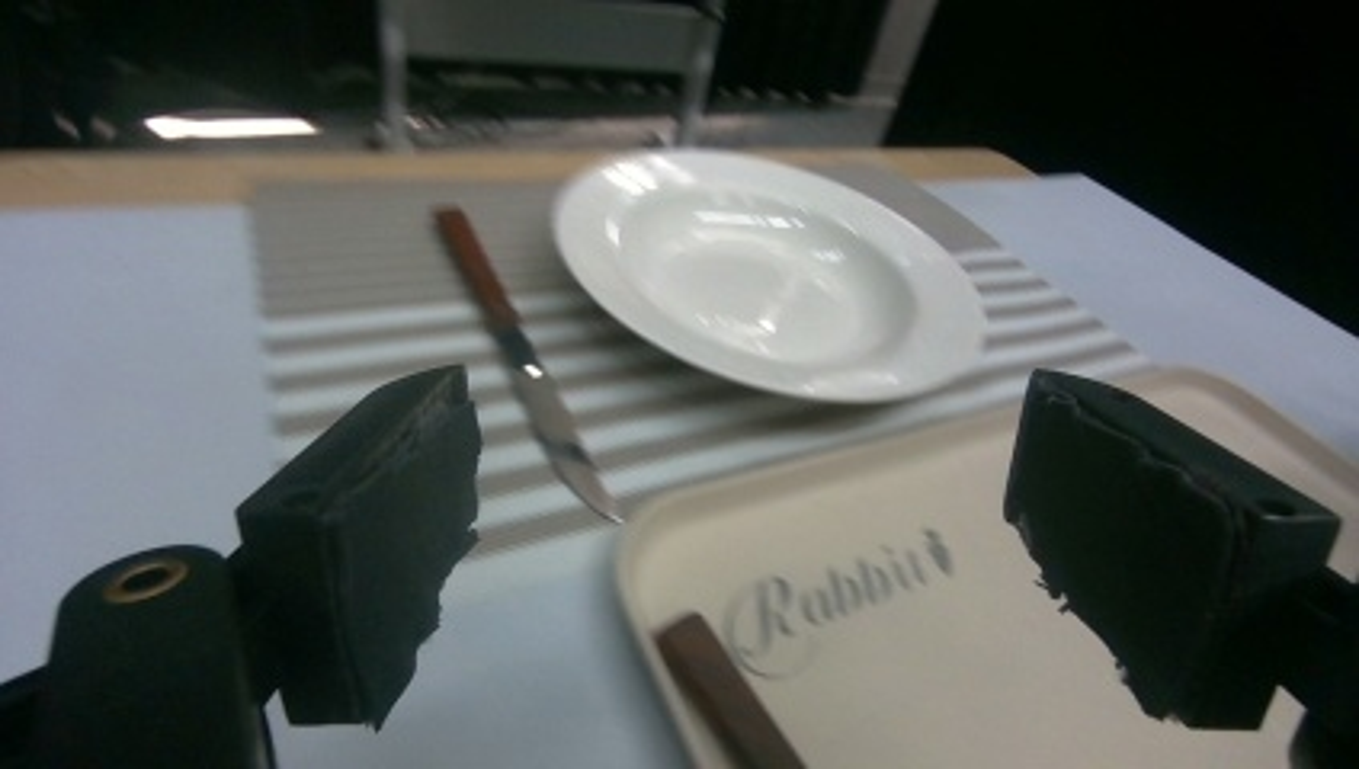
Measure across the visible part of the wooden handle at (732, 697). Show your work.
Actual size ≈ 1.5 cm
Edges: (706, 716), (748, 687)
Size in the image = √((748 − 706)² + (716 − 687)²) = 51 px
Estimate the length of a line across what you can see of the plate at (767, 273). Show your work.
Actual size ≈ 20.7 cm
Edges: (562, 196), (975, 354)
Size in the image = √((975 − 562)² + (354 − 196)²) = 442 px
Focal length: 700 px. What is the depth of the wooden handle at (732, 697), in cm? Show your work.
Distance from the camera = focal length × actual size / size in the image = 700 × 1.5 / 51 = 20.6 cm
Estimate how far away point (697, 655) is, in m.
0.211
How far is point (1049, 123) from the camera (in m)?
1.227
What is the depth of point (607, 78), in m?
2.206
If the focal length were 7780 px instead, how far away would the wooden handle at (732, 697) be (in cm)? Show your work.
Distance from the camera = focal length × actual size / size in the image = 7780 × 1.5 / 51 = 228.8 cm
